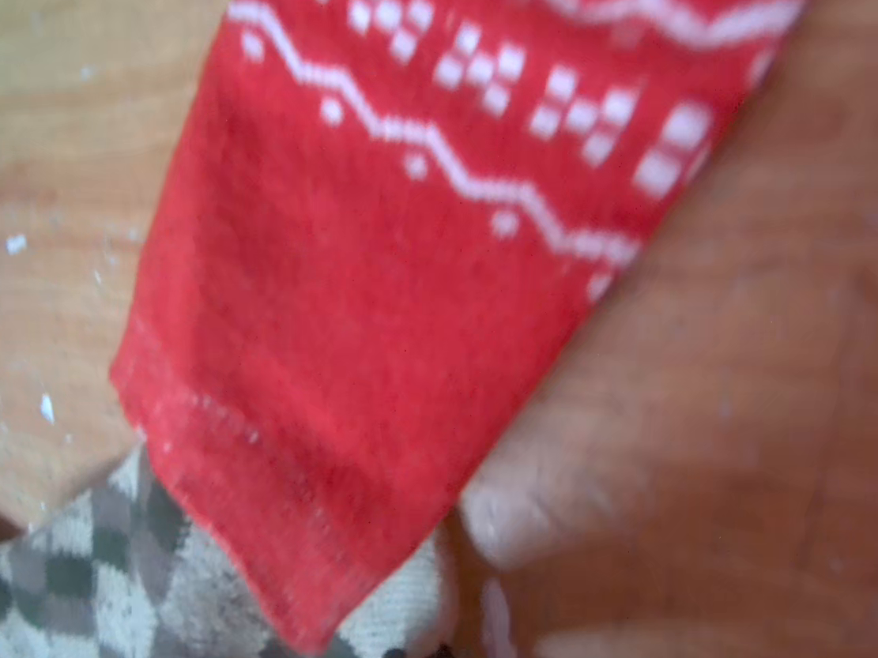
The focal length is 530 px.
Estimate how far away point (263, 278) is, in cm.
9.1
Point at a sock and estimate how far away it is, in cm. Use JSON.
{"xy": [473, 86], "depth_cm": 7.4}
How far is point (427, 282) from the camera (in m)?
0.081
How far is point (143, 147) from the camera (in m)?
0.121
